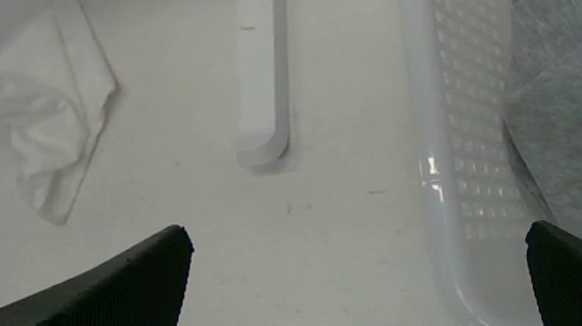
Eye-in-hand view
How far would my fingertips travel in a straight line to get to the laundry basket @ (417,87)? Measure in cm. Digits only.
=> 11.9
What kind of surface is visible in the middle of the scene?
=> It is a plain off-white surface with a few small dark marks.
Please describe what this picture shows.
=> Two dark gripper fingers are seen above a pale surface with a white cloth, a white rounded bar, and a perforated plastic basket holding grey fabric.
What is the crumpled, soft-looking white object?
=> It is a piece of white cloth.
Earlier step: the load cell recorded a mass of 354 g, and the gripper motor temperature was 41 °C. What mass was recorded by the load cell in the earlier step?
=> 354 g
